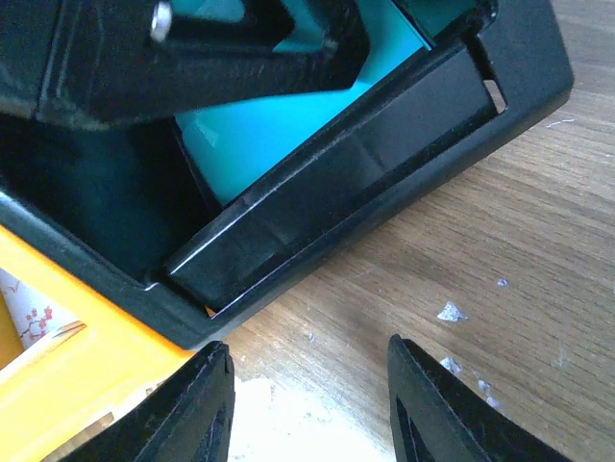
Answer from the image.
### Please determine how far apart point (x=380, y=248) and point (x=372, y=41) are.
[a] 11 centimetres
[b] 4 centimetres
[c] 7 centimetres
c

### Please determine how far apart point (x=97, y=301) and point (x=178, y=316) are. Round it.
2 centimetres.

### Please determine how far apart point (x=63, y=397) and point (x=116, y=274) are.
[a] 1 centimetre
[b] 5 centimetres
[c] 3 centimetres
b

### Find the depth of point (x=372, y=41).
[a] 25 centimetres
[b] 12 centimetres
b

### If I'm looking through this camera, how far away is point (x=116, y=274)?
[a] 1 centimetre
[b] 9 centimetres
[c] 4 centimetres
[d] 2 centimetres
b

### Estimate depth: point (x=380, y=248).
[a] 5 centimetres
[b] 20 centimetres
[c] 8 centimetres
[d] 12 centimetres
d

